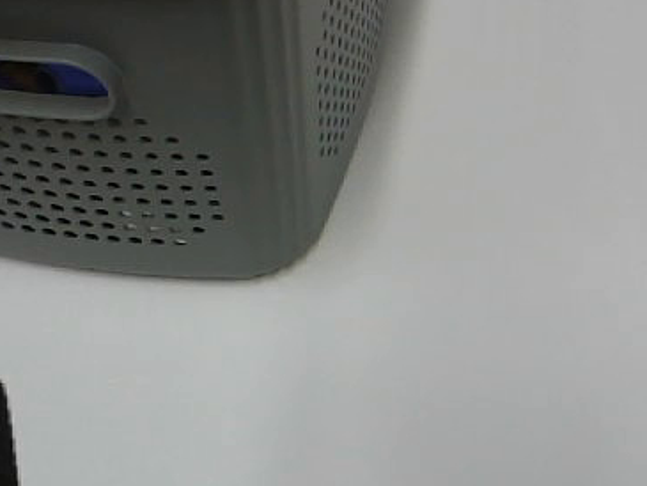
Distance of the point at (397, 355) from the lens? It's 40.6 cm away.
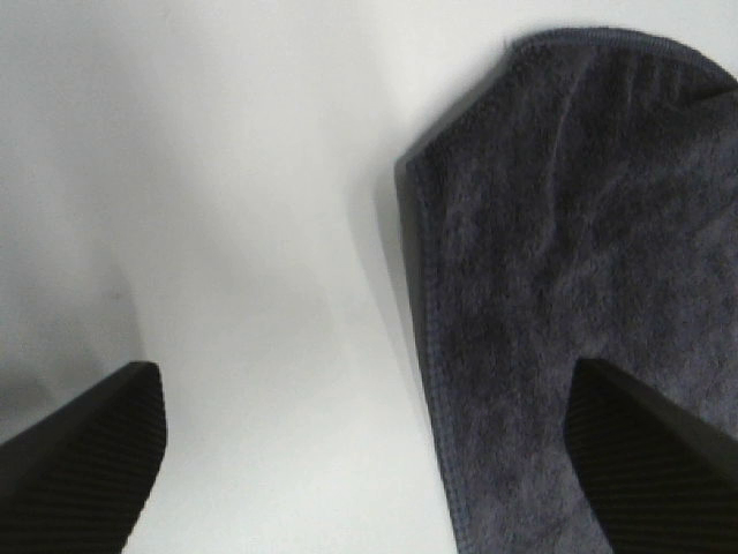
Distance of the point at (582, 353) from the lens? It's 20.6 cm away.
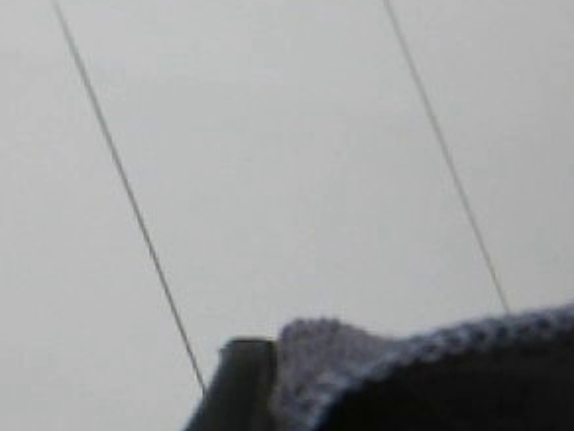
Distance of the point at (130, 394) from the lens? It's 98.4 cm away.
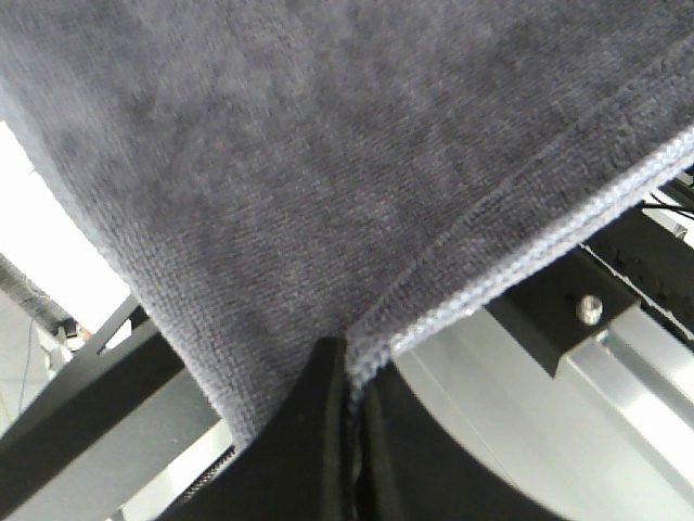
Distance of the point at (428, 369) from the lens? It's 36.9 cm away.
